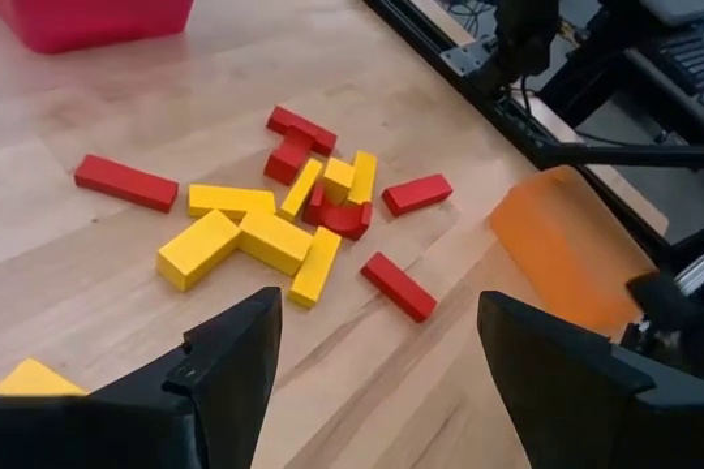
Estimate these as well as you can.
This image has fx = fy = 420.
Is it a move to the right to line the TCP up with the red block at (106,176)? True or false?
false
Is it a move to the right to line the TCP up with the yellow block at (193,253)? True or false?
false
Ignoring left-right and up-down, how far ahead of the fingers along the gripper's pointing direction is the yellow block at (193,253)? (Unit: centimetres)
about 20.0 centimetres
